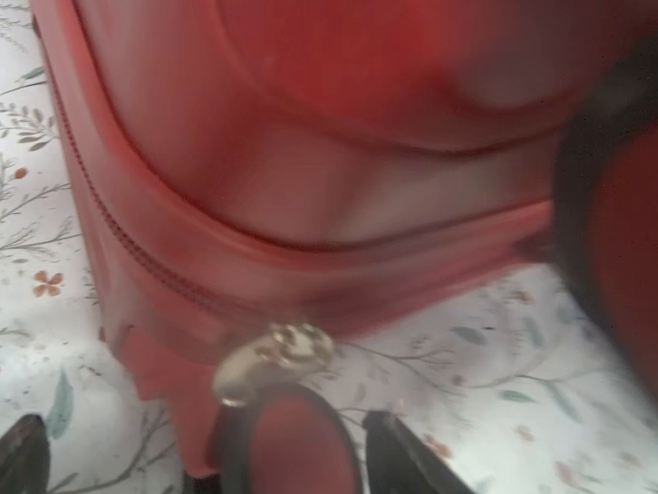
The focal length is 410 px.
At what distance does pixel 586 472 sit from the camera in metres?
0.29

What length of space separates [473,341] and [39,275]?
25.4 centimetres

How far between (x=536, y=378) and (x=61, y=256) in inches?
11.45

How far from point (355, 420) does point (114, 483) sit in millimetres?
117

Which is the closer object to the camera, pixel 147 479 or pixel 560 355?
pixel 147 479

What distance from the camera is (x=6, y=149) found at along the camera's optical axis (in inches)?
7.20

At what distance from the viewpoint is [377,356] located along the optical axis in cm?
24.6

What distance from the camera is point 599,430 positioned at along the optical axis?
312 millimetres

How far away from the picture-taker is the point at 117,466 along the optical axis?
6.12 inches

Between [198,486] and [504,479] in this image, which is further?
[504,479]

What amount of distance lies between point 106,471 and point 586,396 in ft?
0.97

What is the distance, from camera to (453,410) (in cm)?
25.7

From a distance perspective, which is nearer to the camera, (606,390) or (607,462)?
(607,462)

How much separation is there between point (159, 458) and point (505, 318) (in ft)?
0.78

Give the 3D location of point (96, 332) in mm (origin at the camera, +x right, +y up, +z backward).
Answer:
(-106, -38, -171)

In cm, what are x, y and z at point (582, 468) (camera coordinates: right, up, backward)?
(13.3, -11.3, -28.7)

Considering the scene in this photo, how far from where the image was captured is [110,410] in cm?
16.2

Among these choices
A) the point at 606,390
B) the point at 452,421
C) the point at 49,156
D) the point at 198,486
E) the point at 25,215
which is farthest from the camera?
the point at 606,390

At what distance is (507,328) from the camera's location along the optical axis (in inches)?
12.32

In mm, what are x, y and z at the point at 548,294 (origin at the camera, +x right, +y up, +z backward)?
(150, -29, -353)

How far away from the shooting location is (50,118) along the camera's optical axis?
205 millimetres

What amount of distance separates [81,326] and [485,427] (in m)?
0.22

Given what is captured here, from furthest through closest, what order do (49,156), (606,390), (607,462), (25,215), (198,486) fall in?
(606,390) → (607,462) → (49,156) → (25,215) → (198,486)
